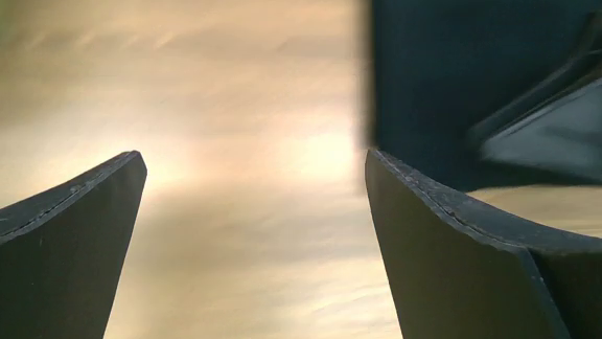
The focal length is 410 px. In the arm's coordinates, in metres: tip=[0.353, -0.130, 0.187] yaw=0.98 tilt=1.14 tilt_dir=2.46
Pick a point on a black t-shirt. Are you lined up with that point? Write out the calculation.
Black t-shirt: at (456, 36)
Where the gripper would land if lowered straight down: (218, 187)
Error right in the picture ≈ 0.207 m
Error up in the picture ≈ 0.134 m
Picture right, in the arm's axes = (cos(yaw), sin(yaw)) = (cos(0.98), sin(0.98)) = (0.557, 0.830)
Picture up, in the arm's axes = (-sin(yaw), cos(yaw)) = (-0.830, 0.557)
Move = error right * picture right + error up * picture up = 0.207 * (0.557, 0.830) + 0.134 * (-0.830, 0.557) = (0.004, 0.246) m
Target = tip + move = (0.353, -0.130) + (0.004, 0.246) = (0.357, 0.116) m
Distance to move = sqrt(0.004^2 + 0.246^2) = 0.246 m
Lined up (within 0.02 m)? 0.246 >= 0.02, so no
